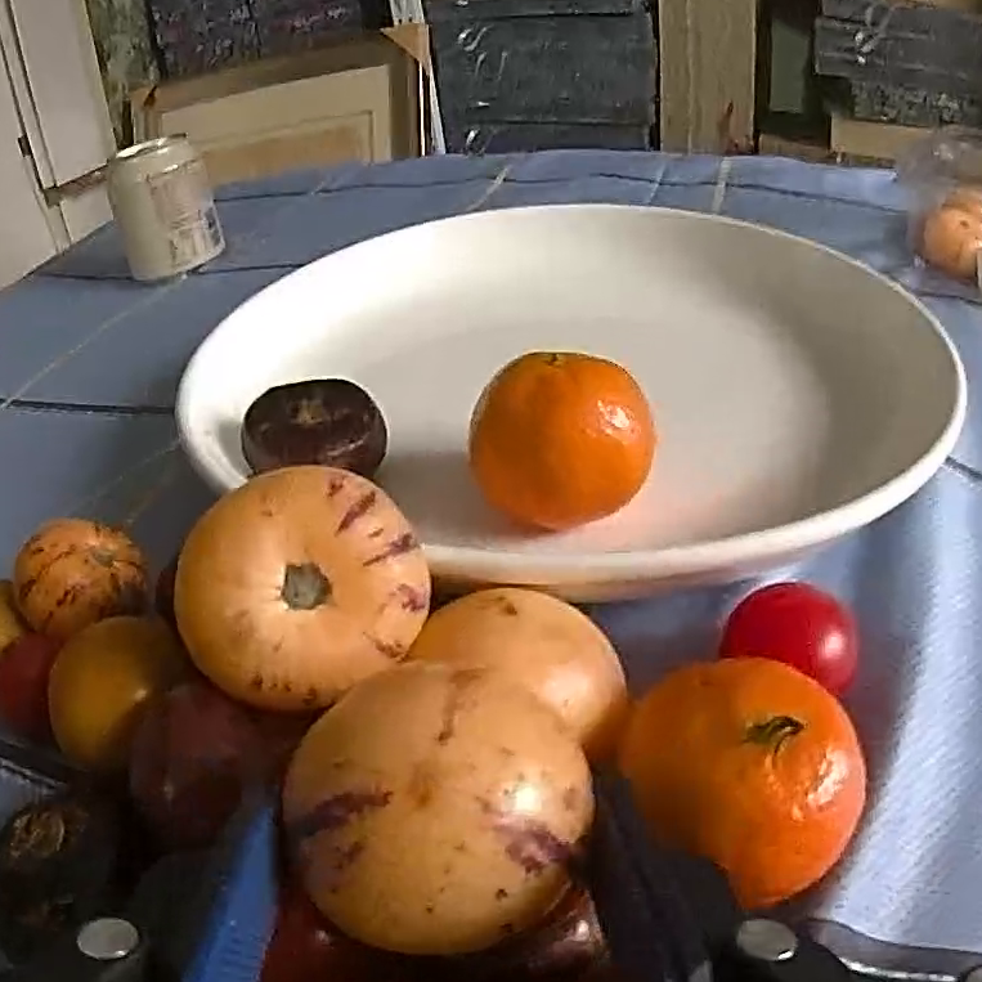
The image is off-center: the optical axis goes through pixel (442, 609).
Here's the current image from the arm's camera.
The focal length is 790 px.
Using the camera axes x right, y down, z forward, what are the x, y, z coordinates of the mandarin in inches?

1.2, -1.4, 7.1

